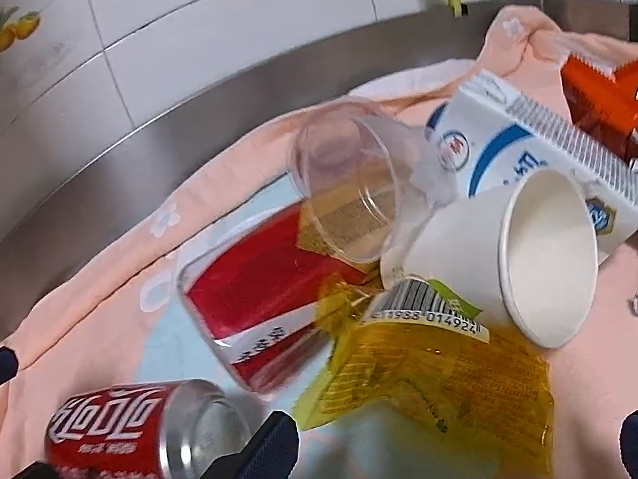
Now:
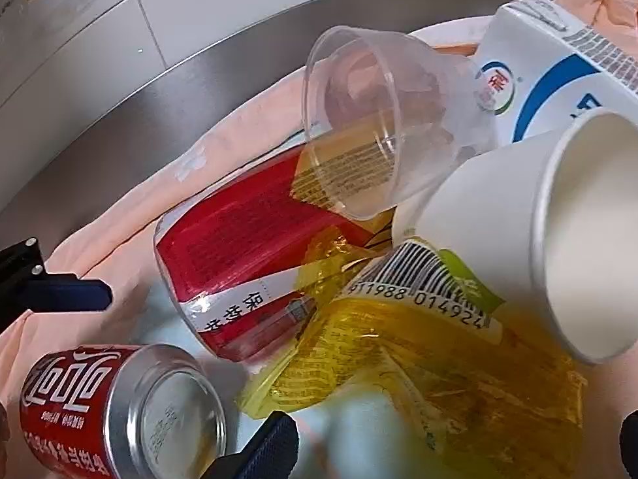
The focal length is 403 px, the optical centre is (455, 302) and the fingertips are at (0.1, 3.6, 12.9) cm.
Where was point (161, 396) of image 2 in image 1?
[204, 423]
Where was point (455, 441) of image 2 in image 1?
[463, 421]
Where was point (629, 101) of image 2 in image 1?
[557, 155]
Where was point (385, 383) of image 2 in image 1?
[403, 386]
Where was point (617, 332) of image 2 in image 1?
[567, 327]
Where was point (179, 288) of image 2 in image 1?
[213, 327]
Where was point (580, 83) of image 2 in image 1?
[519, 144]
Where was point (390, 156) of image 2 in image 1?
[373, 210]
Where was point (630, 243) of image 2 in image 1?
[566, 261]
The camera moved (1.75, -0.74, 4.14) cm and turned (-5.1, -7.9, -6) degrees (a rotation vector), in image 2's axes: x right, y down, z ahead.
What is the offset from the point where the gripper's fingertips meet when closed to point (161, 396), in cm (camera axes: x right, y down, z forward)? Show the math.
Same point in image 1: (204, 423)
Lens distortion: too large to triangulate
Depth by eye ≈ 11.0 cm
Right of the camera ≈ -10.2 cm
Down from the camera ≈ 3.3 cm
Offset = (right, down, depth) − fingertips = (-10.2, 3.3, 11.0) − (0.1, 3.6, 12.9) = (-10.3, -0.3, -1.9) cm
Between the fingers? no
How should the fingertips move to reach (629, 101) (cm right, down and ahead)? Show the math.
Same point in image 1: (557, 155)
Lens distortion: too large to triangulate
Depth by eye ≈ 11.3 cm
Right of the camera ≈ 5.8 cm
Down from the camera ≈ -6.7 cm
Offset = (right, down, depth) − fingertips = (5.8, -6.7, 11.3) − (0.1, 3.6, 12.9) = (5.7, -10.3, -1.6) cm
Between the fingers? no
